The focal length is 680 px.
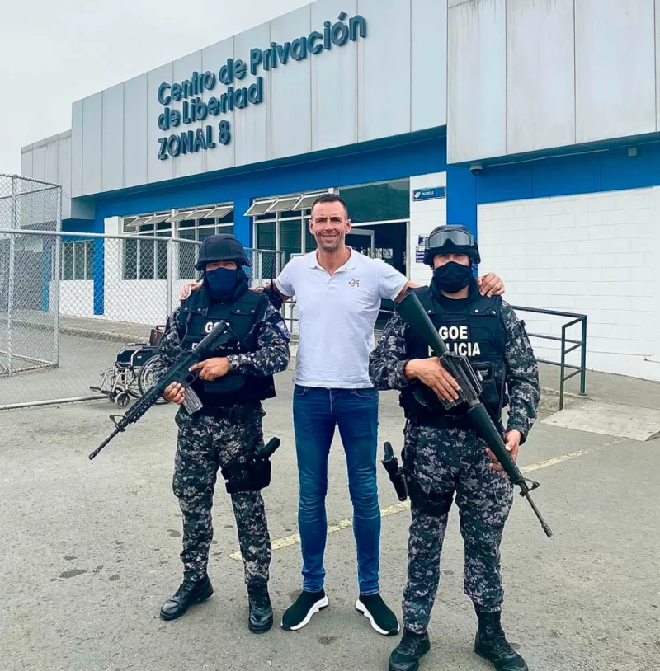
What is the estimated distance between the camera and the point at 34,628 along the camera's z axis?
9.93 ft

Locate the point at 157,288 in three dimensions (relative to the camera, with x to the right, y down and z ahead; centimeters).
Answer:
(-463, -127, 1836)

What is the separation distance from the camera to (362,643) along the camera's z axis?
295 cm

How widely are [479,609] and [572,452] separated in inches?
154

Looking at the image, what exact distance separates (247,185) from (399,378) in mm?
14575

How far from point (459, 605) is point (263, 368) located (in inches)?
58.4

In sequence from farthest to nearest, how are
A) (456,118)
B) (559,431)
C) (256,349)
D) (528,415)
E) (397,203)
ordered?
(397,203) > (456,118) > (559,431) > (256,349) > (528,415)

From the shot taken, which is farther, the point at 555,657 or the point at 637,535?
the point at 637,535

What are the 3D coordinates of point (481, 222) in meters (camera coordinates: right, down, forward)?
(2.63, -1.97, 11.91)

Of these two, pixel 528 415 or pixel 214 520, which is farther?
pixel 214 520

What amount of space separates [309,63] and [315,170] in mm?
2197

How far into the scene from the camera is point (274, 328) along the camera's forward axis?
3.29 m

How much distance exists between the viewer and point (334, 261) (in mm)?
3262

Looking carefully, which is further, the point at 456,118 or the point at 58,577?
the point at 456,118

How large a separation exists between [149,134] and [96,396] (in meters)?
11.7

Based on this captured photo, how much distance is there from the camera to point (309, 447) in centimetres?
321

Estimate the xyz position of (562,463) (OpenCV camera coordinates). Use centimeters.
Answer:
(203, 112, 598)

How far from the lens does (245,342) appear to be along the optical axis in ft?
10.7

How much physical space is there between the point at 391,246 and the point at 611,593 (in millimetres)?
10984

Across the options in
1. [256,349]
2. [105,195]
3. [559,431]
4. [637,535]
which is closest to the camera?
[256,349]

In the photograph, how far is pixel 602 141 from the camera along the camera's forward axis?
9828 millimetres

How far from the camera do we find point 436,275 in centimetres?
286

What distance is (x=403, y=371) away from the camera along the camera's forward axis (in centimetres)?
277
